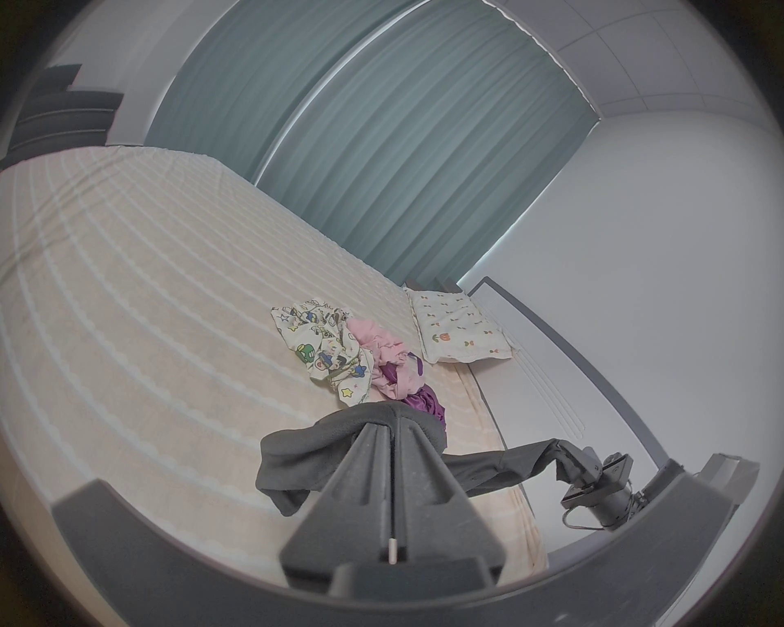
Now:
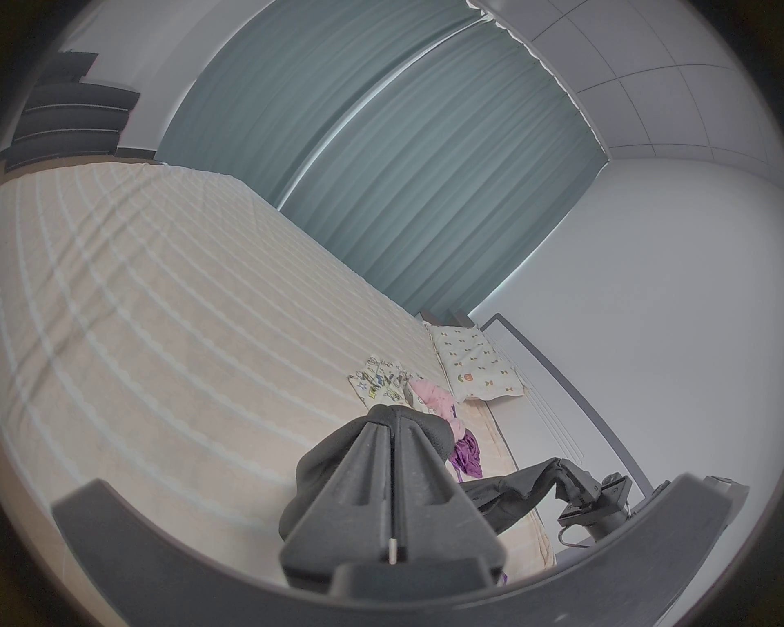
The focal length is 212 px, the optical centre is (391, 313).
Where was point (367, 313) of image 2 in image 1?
[328, 267]
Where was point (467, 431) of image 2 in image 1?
[424, 386]
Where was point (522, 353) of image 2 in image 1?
[511, 313]
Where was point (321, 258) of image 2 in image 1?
[288, 219]
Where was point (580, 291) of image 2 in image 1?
[573, 244]
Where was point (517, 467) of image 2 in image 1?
[504, 441]
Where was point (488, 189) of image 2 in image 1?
[469, 148]
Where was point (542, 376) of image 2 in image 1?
[533, 336]
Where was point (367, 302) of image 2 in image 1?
[332, 259]
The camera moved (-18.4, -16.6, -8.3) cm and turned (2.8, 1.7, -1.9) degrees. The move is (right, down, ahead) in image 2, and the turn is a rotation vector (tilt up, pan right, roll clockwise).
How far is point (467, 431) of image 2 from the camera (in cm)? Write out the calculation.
Same point in image 1: (424, 386)
Lens distortion: too large to triangulate
Depth by eye: about 61.8 cm
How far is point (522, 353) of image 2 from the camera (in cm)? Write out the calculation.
Same point in image 1: (511, 313)
Lens distortion: too large to triangulate
Depth by eye: about 112.7 cm
